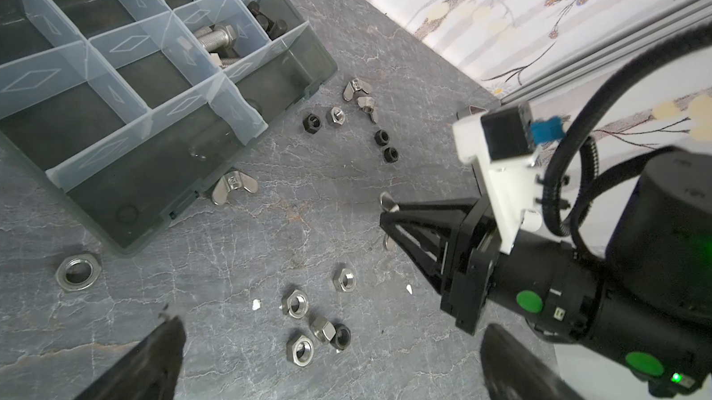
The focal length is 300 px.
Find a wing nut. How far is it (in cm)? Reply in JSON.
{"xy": [234, 183], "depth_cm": 29.1}
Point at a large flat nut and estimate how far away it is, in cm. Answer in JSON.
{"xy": [78, 272], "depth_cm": 21.7}
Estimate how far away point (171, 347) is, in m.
0.088
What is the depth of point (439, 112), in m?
0.604
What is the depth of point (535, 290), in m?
0.197
